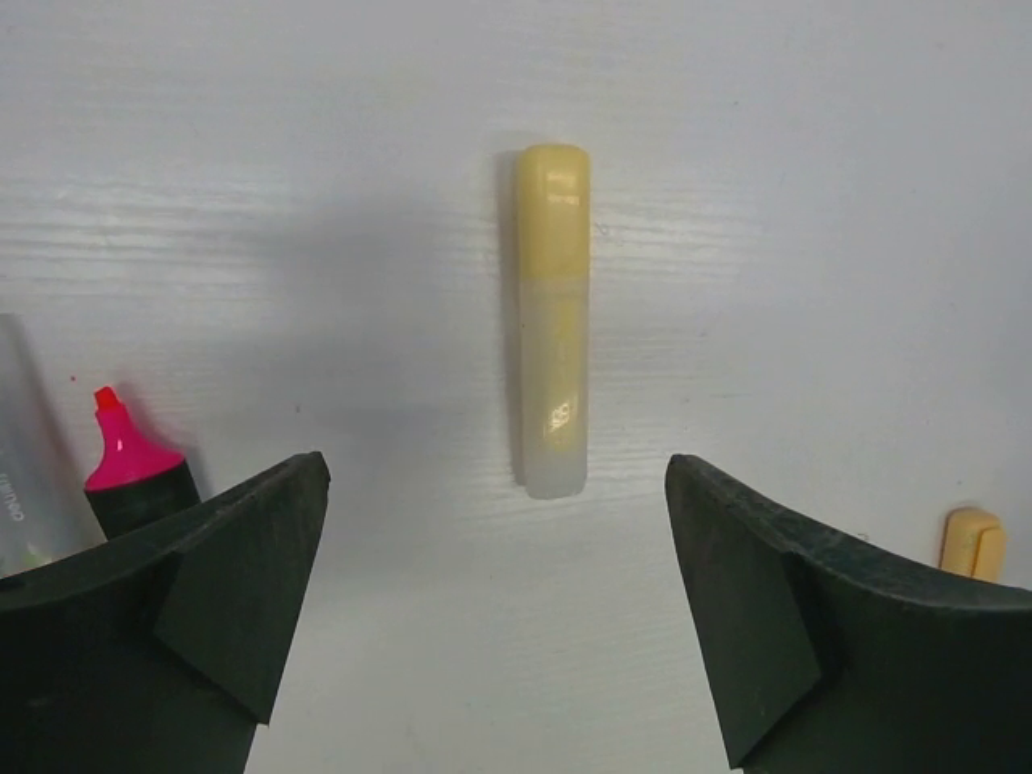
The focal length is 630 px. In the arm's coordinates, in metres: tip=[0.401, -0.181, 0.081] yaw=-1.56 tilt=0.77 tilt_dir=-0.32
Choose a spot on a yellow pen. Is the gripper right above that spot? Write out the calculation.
Yellow pen: at (553, 173)
Where the gripper would land: (443, 411)
Error right in the image: about 0.033 m
Error up in the image: about 0.076 m
Image right, in the arm's axes = (cos(yaw), sin(yaw)) = (cos(-1.56), sin(-1.56)) = (0.011, -1.000)
Image up, in the arm's axes = (-sin(yaw), cos(yaw)) = (1.000, 0.011)
Move = error right * image right + error up * image up = 0.033 * (0.011, -1.000) + 0.076 * (1.000, 0.011) = (0.076, -0.032) m
New position = tip + move = (0.401, -0.181) + (0.076, -0.032) = (0.477, -0.213) m
Distance to move = sqrt(0.076^2 + (-0.032)^2) = 0.082 m
Lined up (within 0.02 m)? 0.082 >= 0.02, so no
